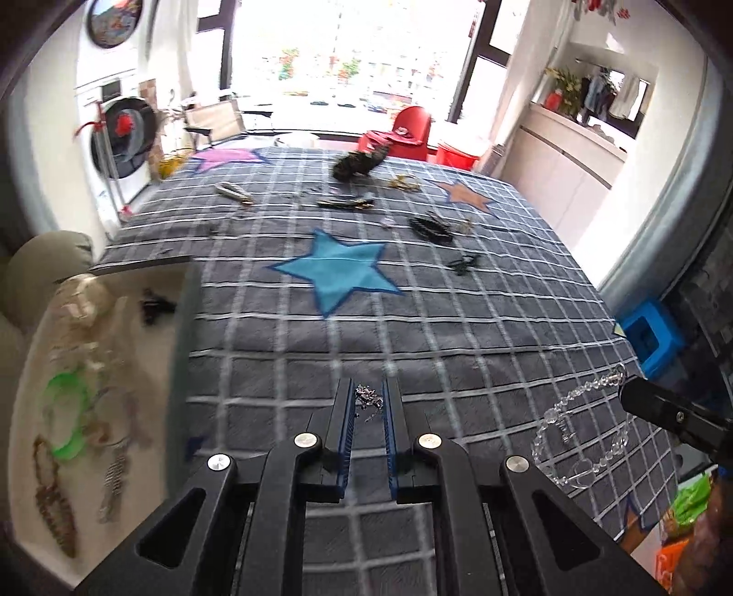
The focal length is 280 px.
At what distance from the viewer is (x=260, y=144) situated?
129.8 cm

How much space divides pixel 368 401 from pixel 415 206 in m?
0.317

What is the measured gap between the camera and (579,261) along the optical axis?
1151 mm

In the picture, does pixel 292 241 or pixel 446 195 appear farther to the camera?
pixel 446 195

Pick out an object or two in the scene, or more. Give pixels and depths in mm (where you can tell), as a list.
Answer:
- black coil hair tie (431, 228)
- bracelet (577, 431)
- black clip (464, 265): 329 mm
- grey checked cloth (458, 330): 260 mm
- green bangle (69, 422)
- white tray (60, 527)

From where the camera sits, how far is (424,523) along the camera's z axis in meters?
0.146

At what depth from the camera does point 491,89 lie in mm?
1458

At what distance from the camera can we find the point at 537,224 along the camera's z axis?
48.6cm

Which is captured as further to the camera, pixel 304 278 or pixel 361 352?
pixel 304 278

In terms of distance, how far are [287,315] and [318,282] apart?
0.165ft

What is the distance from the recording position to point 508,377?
0.234 metres

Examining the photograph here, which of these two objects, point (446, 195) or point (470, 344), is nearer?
point (470, 344)

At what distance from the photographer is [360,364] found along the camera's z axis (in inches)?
8.64

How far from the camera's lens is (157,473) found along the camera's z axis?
0.128 meters

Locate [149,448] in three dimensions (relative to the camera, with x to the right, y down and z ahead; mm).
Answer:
(-154, 94, 136)

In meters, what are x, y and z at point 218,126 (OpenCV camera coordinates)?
(-0.872, -1.081, 1.194)

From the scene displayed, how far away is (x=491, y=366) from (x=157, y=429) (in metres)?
0.280

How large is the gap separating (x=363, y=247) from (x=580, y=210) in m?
1.583
